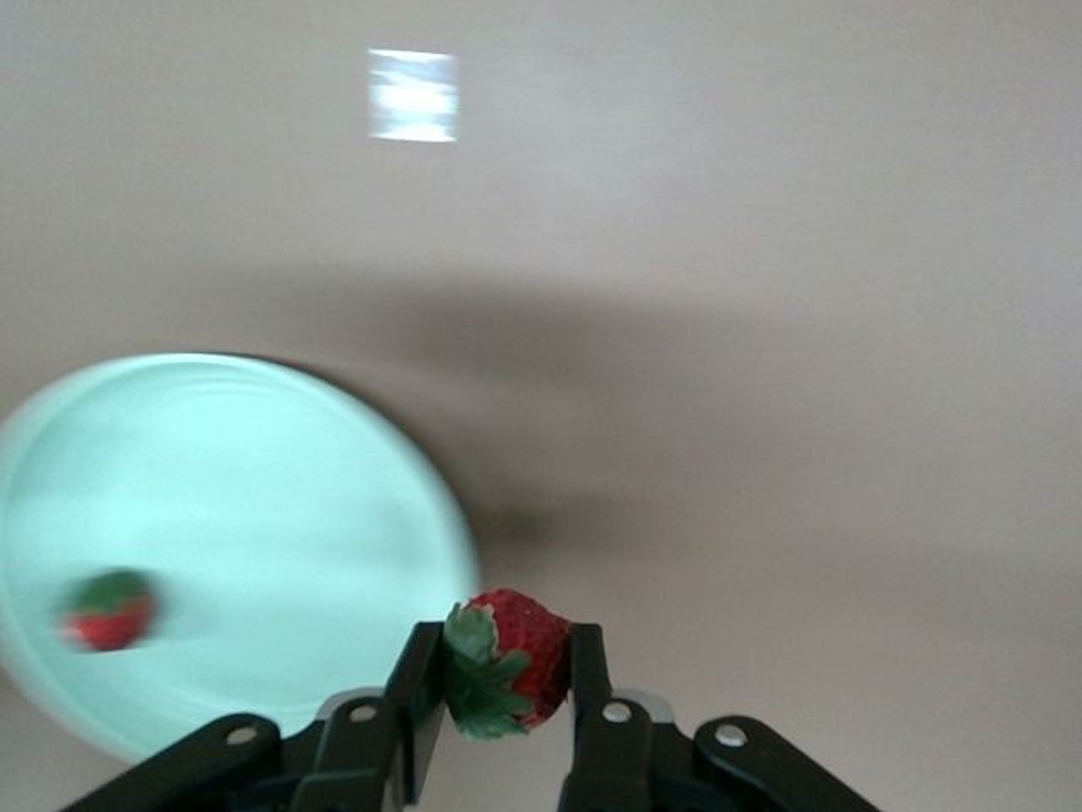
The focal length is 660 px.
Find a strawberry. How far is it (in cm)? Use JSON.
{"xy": [509, 647], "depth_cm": 14.1}
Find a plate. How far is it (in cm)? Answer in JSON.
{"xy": [291, 525], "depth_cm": 28.3}
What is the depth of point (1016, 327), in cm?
26.3
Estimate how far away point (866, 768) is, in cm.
32.5
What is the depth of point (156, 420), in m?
0.267
